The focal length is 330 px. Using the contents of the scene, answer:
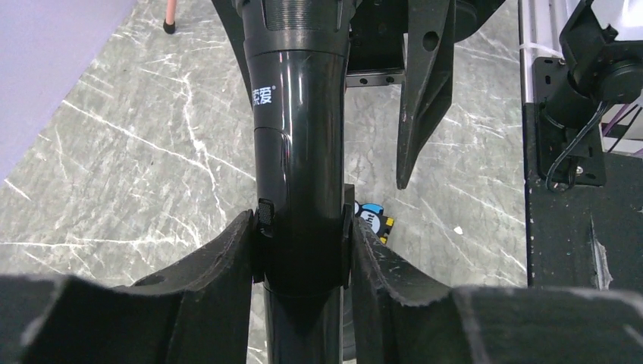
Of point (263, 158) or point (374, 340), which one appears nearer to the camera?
point (374, 340)

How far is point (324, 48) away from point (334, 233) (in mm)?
70

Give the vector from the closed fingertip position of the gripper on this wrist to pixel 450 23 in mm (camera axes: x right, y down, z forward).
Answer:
(77, -105, 29)

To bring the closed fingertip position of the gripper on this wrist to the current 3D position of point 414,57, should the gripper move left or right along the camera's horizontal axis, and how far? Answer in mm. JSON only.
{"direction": "right", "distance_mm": 57}

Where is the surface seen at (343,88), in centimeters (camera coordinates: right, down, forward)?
(0.9, -3.7, 12.8)

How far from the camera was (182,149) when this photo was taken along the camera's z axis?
18.44 inches

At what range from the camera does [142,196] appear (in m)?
0.439

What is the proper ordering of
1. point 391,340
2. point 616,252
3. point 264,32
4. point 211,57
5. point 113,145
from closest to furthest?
point 391,340
point 264,32
point 616,252
point 113,145
point 211,57

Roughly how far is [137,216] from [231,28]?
31.8 cm

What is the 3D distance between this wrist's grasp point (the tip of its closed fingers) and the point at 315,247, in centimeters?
2.4

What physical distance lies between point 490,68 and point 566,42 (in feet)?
0.450

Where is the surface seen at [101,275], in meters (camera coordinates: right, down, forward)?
(-0.266, 0.111, 0.393)

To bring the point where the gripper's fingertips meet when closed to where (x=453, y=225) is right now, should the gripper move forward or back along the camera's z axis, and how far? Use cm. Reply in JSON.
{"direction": "forward", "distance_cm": 22.9}

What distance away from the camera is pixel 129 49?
1.904 feet

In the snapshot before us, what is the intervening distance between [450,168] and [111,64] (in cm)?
58.2

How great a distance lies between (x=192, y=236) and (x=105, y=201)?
145 mm

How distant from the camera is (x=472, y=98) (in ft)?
1.503

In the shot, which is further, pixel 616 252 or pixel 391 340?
pixel 616 252

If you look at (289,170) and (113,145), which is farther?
(113,145)

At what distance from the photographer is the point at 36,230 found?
1.413 ft

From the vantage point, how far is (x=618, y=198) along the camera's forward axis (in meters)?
0.368

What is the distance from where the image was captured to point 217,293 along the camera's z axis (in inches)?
3.39

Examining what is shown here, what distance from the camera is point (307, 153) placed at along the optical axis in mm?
121

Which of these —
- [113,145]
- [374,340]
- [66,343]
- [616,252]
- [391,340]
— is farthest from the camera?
[113,145]

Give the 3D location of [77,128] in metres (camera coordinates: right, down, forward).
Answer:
(-0.380, -0.087, 0.507)

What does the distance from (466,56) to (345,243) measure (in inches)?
18.55

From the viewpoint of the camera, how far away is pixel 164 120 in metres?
0.497
